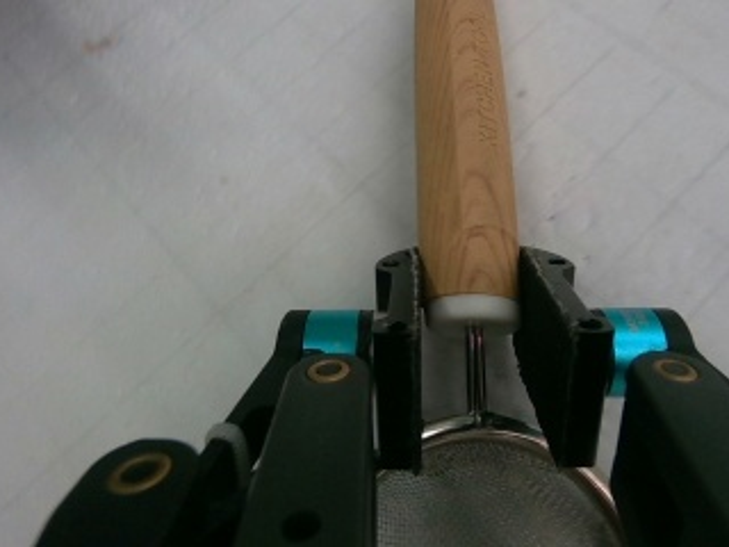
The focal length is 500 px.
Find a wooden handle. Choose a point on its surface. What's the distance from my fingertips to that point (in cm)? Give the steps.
Where the fingertips would meet: at (458, 301), depth ≈ 11.2 cm
Wooden handle: at (468, 197), depth ≈ 8.8 cm
Forward = object depth − fingertip depth = 8.8 − 11.2 = -2.4 cm
Right of the fingertips ≈ 0.0 cm
Down from the fingertips ≈ -2.0 cm
Total distance = √(forward² + right² + down²) = √((-2.4)² + 0.0² + (-2.0)²) = 3.1 cm
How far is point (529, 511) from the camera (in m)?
0.086
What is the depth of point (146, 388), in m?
0.118
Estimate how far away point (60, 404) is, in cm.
12.0
